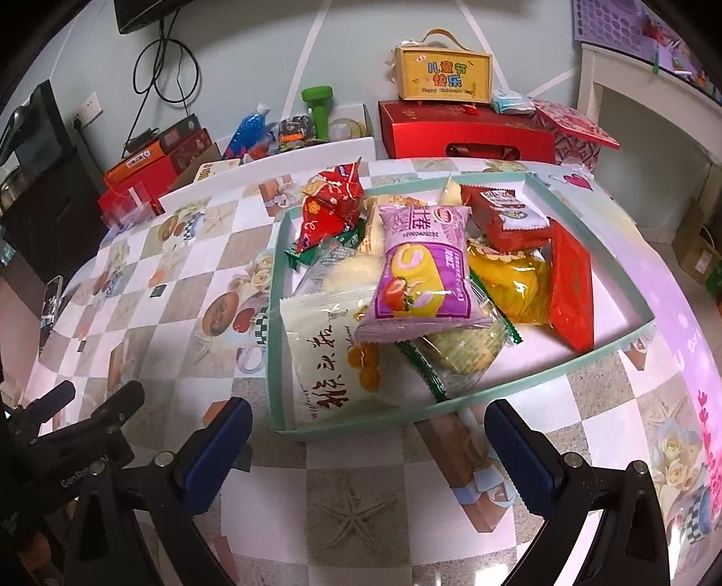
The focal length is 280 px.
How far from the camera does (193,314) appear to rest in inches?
9.77

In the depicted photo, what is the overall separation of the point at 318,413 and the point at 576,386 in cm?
17.7

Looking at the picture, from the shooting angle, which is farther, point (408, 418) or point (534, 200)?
point (534, 200)

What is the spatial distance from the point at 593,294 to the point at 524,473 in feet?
0.62

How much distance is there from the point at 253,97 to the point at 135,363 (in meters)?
0.66

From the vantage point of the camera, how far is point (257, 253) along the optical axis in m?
0.30

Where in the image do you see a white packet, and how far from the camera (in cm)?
(325, 356), 16.1 cm

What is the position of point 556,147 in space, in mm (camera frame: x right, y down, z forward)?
(432, -340, 453)

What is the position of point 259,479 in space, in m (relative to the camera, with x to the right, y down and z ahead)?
(-0.068, 0.119, 0.144)

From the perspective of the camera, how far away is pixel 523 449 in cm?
6.6

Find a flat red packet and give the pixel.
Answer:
(572, 283)

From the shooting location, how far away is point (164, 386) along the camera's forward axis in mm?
196

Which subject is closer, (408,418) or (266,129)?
(408,418)

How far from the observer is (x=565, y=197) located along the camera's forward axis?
26.9 centimetres

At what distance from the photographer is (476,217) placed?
208 mm

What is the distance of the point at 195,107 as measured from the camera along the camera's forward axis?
0.53 metres

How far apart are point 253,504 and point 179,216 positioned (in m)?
0.41

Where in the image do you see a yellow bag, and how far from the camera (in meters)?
[512, 283], 0.165 meters

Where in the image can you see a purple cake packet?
(423,274)

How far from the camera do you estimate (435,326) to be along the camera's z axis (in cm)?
12.9

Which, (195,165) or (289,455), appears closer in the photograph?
(289,455)
